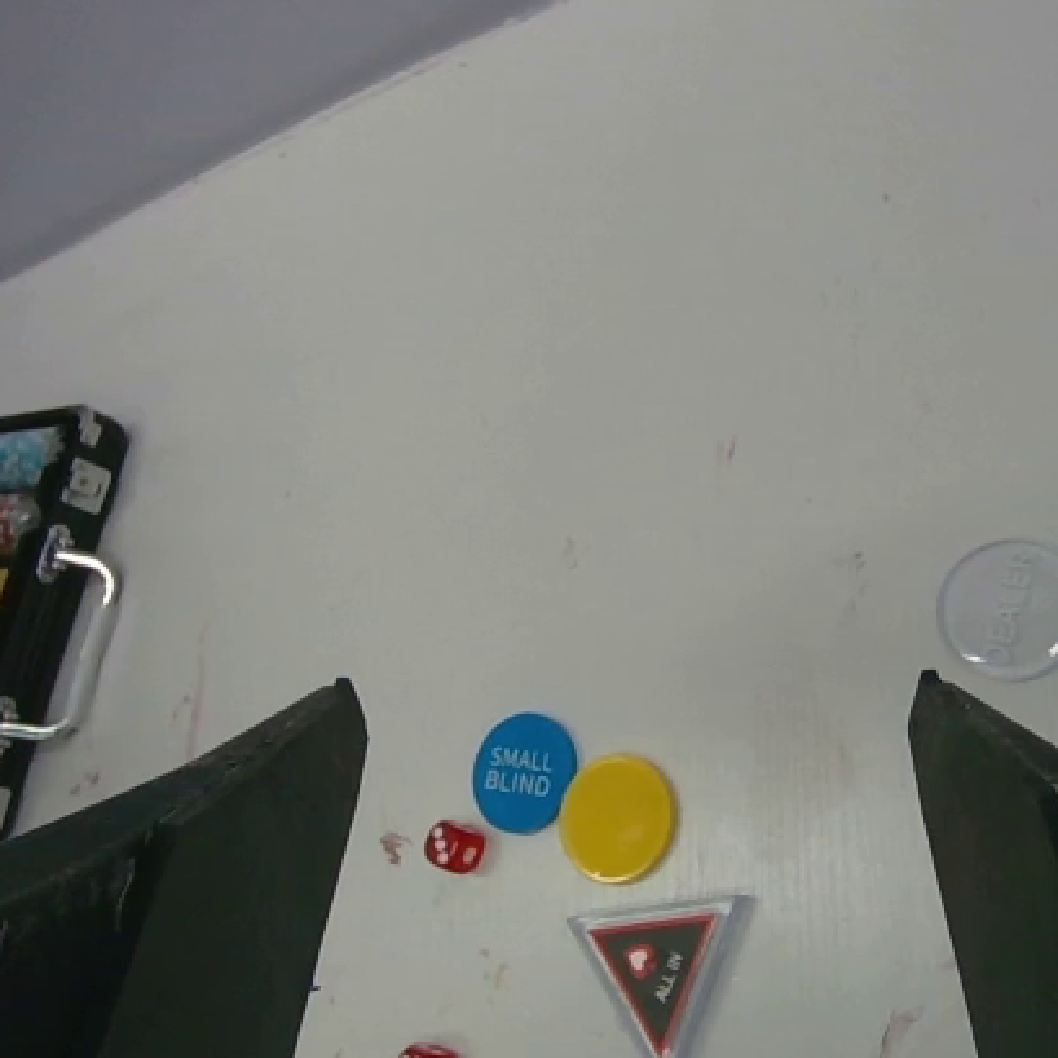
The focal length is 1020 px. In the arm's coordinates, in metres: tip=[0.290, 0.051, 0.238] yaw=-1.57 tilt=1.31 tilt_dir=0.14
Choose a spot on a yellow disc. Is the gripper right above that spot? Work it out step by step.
Yellow disc: at (622, 800)
Where the gripper would land: (980, 864)
Gap right in the image ~ -0.134 m
Gap up in the image ~ 0.033 m
Image right, in the arm's axes = (cos(yaw), sin(yaw)) = (cos(-1.57), sin(-1.57)) = (0.001, -1.000)
Image up, in the arm's axes = (-sin(yaw), cos(yaw)) = (1.000, 0.001)
Move = gap right * image right + gap up * image up = -0.134 * (0.001, -1.000) + 0.033 * (1.000, 0.001) = (0.033, 0.134) m
Goal = tip + move = (0.290, 0.051) + (0.033, 0.134) = (0.323, 0.185) m
Length of the move = sqrt(0.033**2 + 0.134**2) = 0.138 m
Lined up (within 0.02 m)? 0.138 >= 0.02, so no
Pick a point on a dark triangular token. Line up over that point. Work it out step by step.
Dark triangular token: at (655, 955)
Where the gripper would land: (980, 864)
Gap right in the image ~ -0.118 m
Gap up in the image ~ -0.025 m
Image right, in the arm's axes = (cos(yaw), sin(yaw)) = (cos(-1.57), sin(-1.57)) = (0.001, -1.000)
Image up, in the arm's axes = (-sin(yaw), cos(yaw)) = (1.000, 0.001)
Move = gap right * image right + gap up * image up = -0.118 * (0.001, -1.000) + (-0.025) * (1.000, 0.001) = (-0.025, 0.118) m
Goal = tip + move = (0.290, 0.051) + (-0.025, 0.118) = (0.265, 0.169) m
Length of the move = sqrt((-0.025)**2 + 0.118**2) = 0.121 m
Already lined up (within 0.02 m)? 0.121 >= 0.02, so no
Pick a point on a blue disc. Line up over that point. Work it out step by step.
Blue disc: at (529, 759)
Where the gripper would land: (980, 864)
Gap right in the image ~ -0.179 m
Gap up in the image ~ 0.054 m
Image right, in the arm's axes = (cos(yaw), sin(yaw)) = (cos(-1.57), sin(-1.57)) = (0.001, -1.000)
Image up, in the arm's axes = (-sin(yaw), cos(yaw)) = (1.000, 0.001)
Move = gap right * image right + gap up * image up = -0.179 * (0.001, -1.000) + 0.054 * (1.000, 0.001) = (0.054, 0.179) m
Goal = tip + move = (0.290, 0.051) + (0.054, 0.179) = (0.344, 0.230) m
Length of the move = sqrt(0.054**2 + 0.179**2) = 0.187 m
Already lined up (within 0.02 m)? 0.187 >= 0.02, so no
